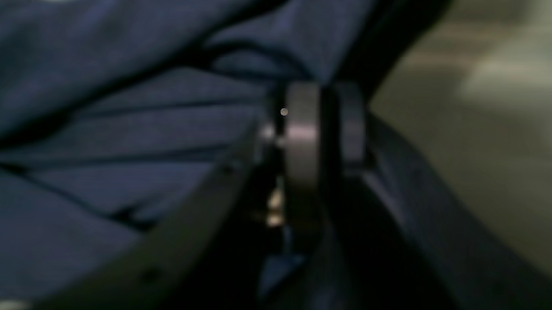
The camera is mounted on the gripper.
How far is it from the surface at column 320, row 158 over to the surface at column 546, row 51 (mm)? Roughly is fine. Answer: 92 mm
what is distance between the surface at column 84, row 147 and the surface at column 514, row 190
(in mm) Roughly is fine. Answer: 160 mm
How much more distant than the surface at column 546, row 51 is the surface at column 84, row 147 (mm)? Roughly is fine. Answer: 47 mm
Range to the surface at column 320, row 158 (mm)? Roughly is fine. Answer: 92 mm
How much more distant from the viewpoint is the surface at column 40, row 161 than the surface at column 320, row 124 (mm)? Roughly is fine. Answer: 86 mm
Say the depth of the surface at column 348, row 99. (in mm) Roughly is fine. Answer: 95 mm
